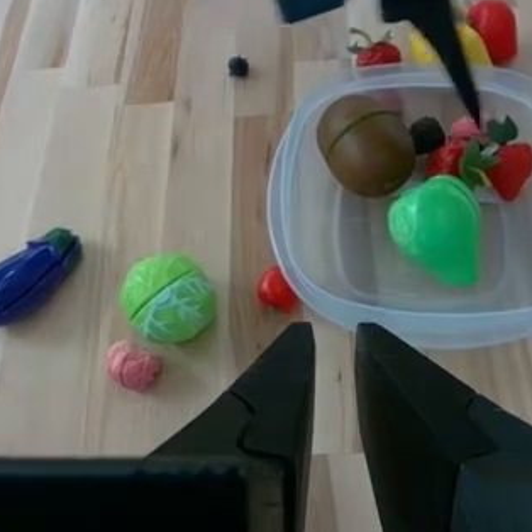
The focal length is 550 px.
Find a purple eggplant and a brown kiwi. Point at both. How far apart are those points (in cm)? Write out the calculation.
Purple eggplant: pixel (19, 277), depth ~ 31.4 cm
Brown kiwi: pixel (363, 144), depth ~ 32.4 cm
Difference in the image plane ~ 21.3 cm
Depth difference = 32.4 - 31.4 = 1.0 cm
Distance = sqrt(difference in the image plane**2 + depth difference**2) = sqrt(21.3**2 + 1.0**2) = 21.3 cm
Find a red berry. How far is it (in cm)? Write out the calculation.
Pixel: (277, 290)
Edge pixels: (262, 273), (287, 312)
Size in pixels = sqrt((287 - 262)**2 + (312 - 273)**2) = 46 px
Real size ~ 2.6 cm
Distance from the camera = focal length * real size / size in pixels = 550 * 2.6 / 46 = 31.1 cm
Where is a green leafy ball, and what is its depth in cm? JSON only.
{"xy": [168, 299], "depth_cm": 29.2}
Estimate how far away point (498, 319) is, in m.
0.308
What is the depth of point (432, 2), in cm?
22.5
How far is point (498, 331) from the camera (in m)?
0.305
